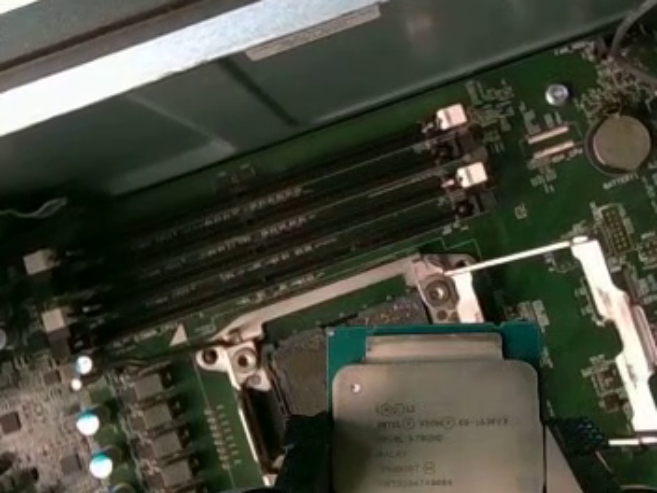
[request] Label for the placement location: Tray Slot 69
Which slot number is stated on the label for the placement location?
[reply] The label states slot number 69.
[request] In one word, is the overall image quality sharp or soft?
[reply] Soft
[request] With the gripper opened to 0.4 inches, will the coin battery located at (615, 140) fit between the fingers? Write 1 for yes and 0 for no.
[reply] 0
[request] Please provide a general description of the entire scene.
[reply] The photograph shows a green computer circuit board inside a metal enclosure, with long dark slots running across it. A processor with a silver lid is held in the foreground near an open socket, and a round coin battery is visible on the right.
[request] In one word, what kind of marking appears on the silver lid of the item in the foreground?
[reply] Text
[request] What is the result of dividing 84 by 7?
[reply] The result of dividing 84 by 7 is 12.
